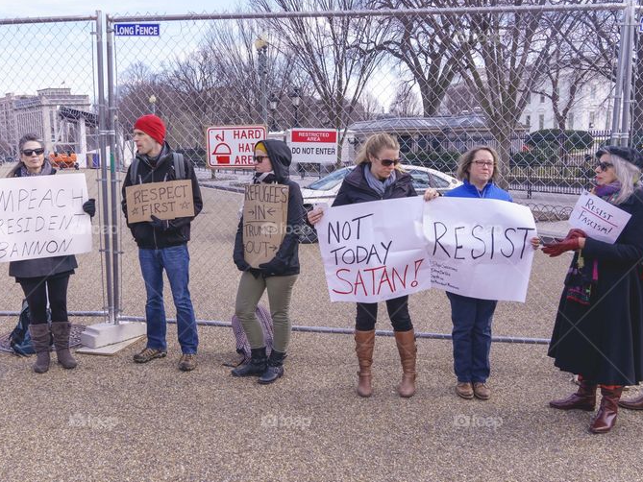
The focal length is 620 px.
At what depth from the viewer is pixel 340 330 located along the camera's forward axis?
598 centimetres

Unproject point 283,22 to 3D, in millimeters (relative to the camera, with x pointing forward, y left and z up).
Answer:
(14368, 896, 5016)

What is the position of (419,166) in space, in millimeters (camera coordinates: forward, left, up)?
(7521, -1147, 879)

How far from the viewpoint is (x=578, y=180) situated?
41.8ft

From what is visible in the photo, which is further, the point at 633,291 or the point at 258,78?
the point at 258,78

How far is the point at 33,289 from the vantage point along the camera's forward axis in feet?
15.6

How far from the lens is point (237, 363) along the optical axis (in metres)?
5.12

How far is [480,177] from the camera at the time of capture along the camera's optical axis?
4415 mm

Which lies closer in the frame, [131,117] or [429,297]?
[131,117]

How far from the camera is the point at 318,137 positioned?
17.6ft

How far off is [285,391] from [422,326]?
2242 millimetres

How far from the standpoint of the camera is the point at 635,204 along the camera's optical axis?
3.91 metres

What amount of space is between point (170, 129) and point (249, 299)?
6.35 ft

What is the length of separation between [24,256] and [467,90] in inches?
199

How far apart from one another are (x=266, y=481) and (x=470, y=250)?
2093 mm

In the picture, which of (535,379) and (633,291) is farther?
(535,379)

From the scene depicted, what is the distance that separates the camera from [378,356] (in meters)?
5.45

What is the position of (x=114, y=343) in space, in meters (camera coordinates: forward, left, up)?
(5.45, 1.85, -0.92)

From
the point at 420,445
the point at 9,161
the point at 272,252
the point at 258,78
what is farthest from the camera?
the point at 258,78

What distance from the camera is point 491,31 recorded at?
967cm

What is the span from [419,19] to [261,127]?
33.6ft

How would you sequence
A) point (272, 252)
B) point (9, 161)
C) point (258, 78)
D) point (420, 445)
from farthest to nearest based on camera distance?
point (258, 78)
point (9, 161)
point (272, 252)
point (420, 445)

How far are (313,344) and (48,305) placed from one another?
2412 millimetres
